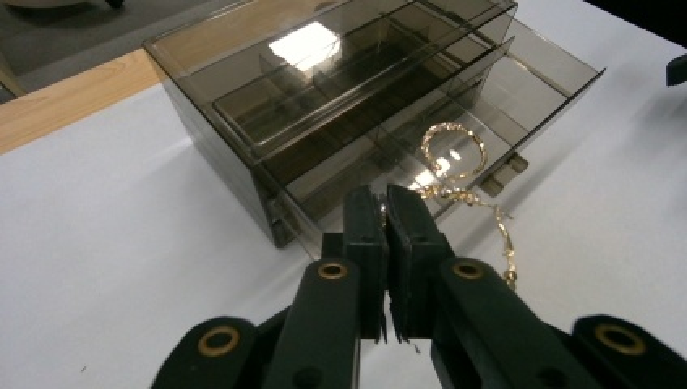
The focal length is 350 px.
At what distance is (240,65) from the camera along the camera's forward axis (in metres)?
0.278

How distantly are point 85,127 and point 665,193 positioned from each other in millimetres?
515

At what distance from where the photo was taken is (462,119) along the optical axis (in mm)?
338

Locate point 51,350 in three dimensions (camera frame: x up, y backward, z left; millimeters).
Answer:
(-100, -223, 187)

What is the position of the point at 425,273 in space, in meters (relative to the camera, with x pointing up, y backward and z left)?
(-0.017, -0.078, -0.018)

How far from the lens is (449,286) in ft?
0.221

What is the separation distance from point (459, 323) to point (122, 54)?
1656 mm

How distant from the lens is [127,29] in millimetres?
1423

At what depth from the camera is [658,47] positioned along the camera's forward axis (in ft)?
1.311

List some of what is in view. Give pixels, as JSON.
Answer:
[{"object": "thin gold chain", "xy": [507, 248]}, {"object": "gold ring-shaped bracelet", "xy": [452, 149]}]

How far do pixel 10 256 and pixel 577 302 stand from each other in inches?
16.17

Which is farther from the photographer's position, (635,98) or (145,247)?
(635,98)

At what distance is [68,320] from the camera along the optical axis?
0.233 meters

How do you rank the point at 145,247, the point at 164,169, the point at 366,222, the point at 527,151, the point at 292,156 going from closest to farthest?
1. the point at 366,222
2. the point at 292,156
3. the point at 145,247
4. the point at 164,169
5. the point at 527,151

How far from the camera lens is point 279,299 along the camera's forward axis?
24.5 centimetres

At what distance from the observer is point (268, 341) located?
65 millimetres

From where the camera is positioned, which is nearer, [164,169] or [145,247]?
[145,247]

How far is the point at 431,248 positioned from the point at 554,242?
0.244 m
